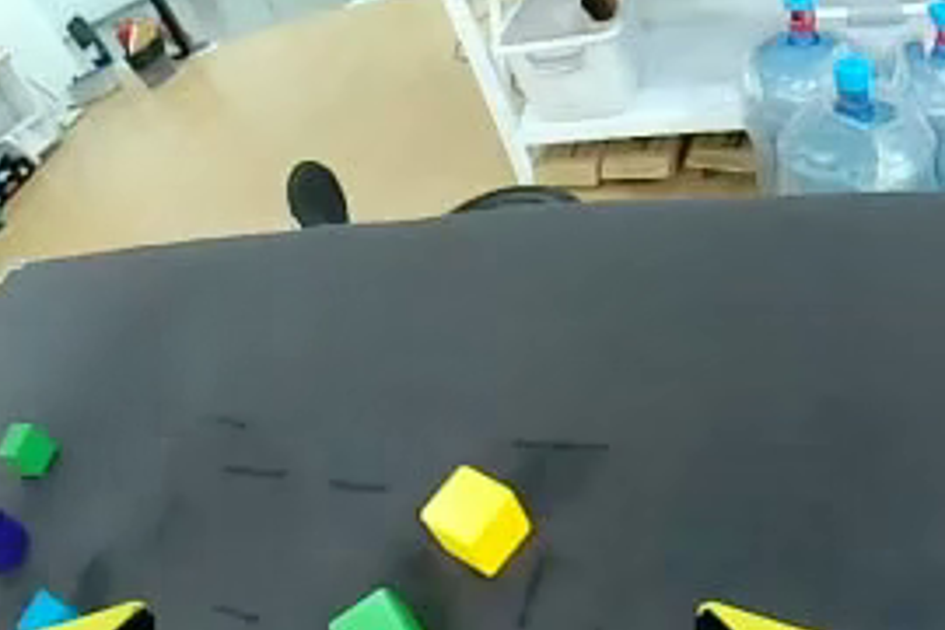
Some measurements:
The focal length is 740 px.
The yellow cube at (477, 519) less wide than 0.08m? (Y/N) Y
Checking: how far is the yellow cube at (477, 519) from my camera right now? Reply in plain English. The estimated depth of the yellow cube at (477, 519) from the camera is 0.298m.
